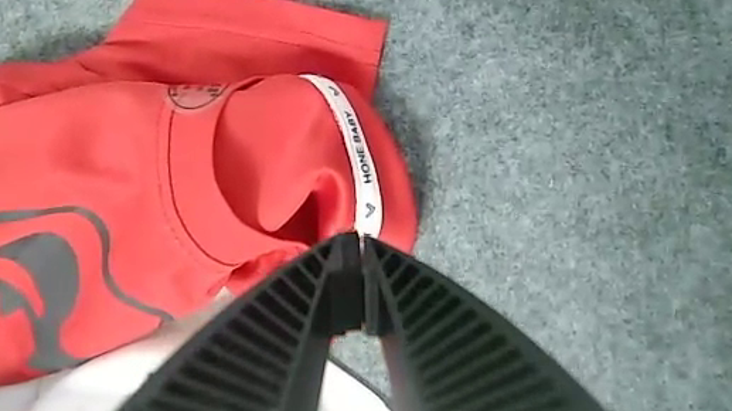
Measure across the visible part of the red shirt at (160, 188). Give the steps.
Actual span ≈ 11.5 cm
Endpoints: (109, 34), (200, 307)
Span in pixels = √((200 − 109)² + (307 − 34)²) = 288 px
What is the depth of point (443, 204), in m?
0.255
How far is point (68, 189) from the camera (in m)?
0.219
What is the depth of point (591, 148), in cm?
24.7
